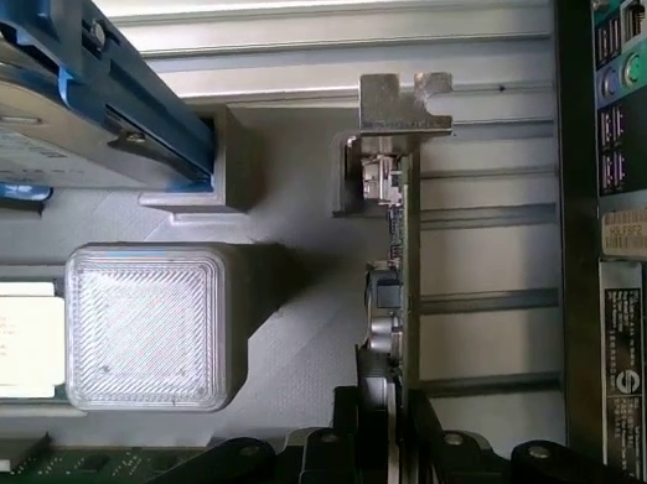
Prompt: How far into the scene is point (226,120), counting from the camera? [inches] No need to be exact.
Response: roughly 7 inches

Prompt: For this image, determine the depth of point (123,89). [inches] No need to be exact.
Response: roughly 4 inches

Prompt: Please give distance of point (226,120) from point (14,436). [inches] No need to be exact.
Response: roughly 7 inches

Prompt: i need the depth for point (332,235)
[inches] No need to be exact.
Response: roughly 9 inches

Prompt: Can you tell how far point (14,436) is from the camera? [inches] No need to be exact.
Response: roughly 9 inches

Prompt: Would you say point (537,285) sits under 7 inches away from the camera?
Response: nope

